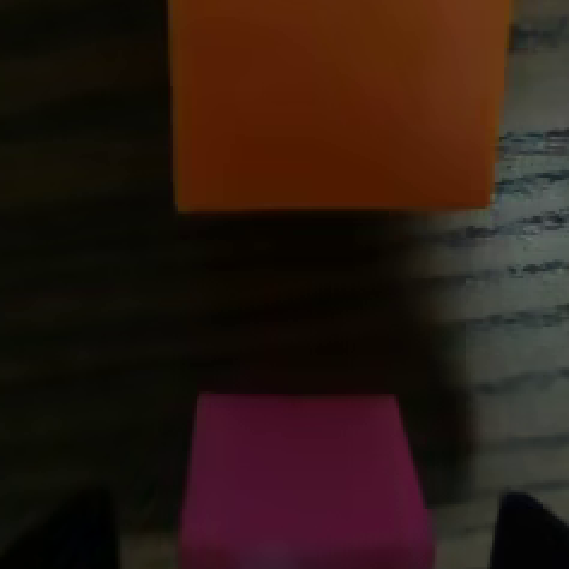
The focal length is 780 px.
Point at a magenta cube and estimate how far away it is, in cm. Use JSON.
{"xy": [301, 524], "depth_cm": 7.7}
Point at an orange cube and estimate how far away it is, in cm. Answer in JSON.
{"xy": [342, 32], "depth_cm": 6.5}
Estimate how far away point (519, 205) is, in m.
0.090
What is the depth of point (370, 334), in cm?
9.6
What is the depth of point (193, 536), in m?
0.075
